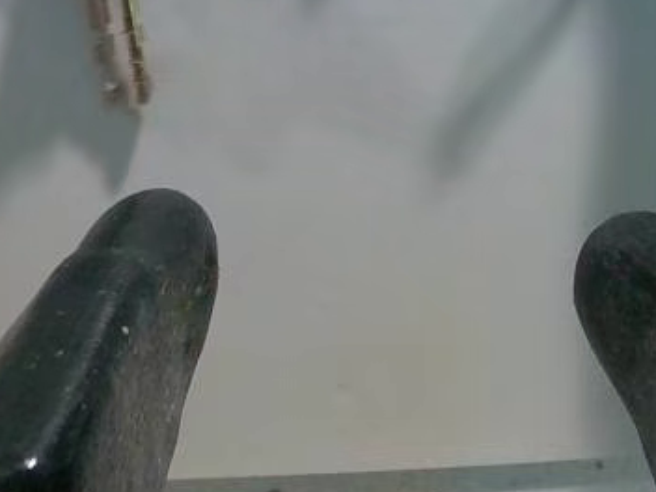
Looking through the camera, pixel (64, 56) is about 0.150 m away.
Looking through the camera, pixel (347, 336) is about 0.179 m away.
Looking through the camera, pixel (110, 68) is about 0.151 m away.
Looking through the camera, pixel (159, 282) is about 0.079 m away.
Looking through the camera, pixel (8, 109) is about 0.153 m away.
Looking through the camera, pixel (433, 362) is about 0.184 m away.
